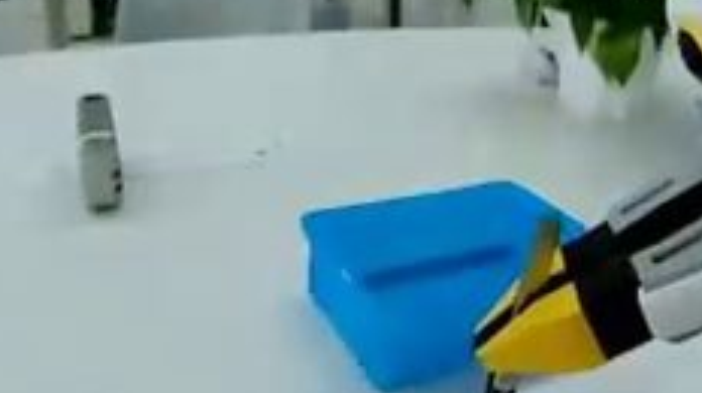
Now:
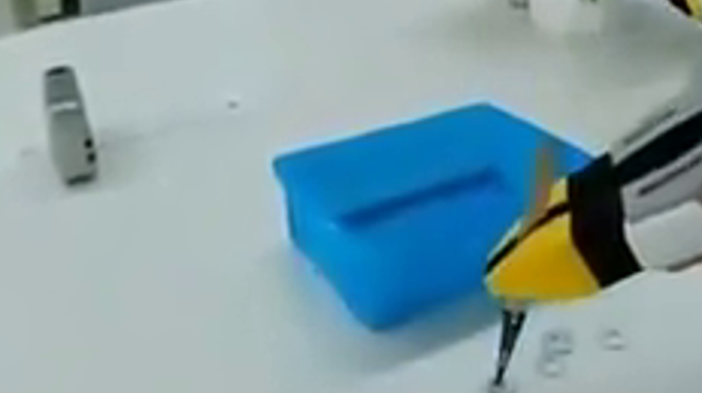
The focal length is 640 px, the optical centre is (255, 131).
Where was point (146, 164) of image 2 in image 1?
[172, 201]
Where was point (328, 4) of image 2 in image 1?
[361, 62]
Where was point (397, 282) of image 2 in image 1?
[408, 346]
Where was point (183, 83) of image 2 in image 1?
[213, 124]
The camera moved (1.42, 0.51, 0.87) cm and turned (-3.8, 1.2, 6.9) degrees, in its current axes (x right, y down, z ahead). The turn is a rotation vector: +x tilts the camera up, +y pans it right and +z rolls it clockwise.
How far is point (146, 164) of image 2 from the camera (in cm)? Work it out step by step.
In image 1: (172, 201)
Lens distortion: small
Without the rotation = (172, 201) rotated by (3.8, -1.2, -6.9) degrees = (165, 169)
Parallax in x = 165 - 146 = 19 px
Pixels from centre = 165 - 255 = -90 px
Depth = (focal length * move right - pixels from centre * move ahead) / parallax = (640 * 1.42 - (-90) * 0.87) / 19 = (908.8 - (-78.3)) / 19 = 987.1 / 19 = 52.0 cm
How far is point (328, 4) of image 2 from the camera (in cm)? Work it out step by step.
In image 1: (361, 62)
Lens distortion: small
Without the rotation = (361, 62) rotated by (3.8, -1.2, -6.9) degrees = (337, 7)
Parallax in x = 337 - 328 = 9 px, too small to triangulate
Estimated depth ~ 95.8 cm
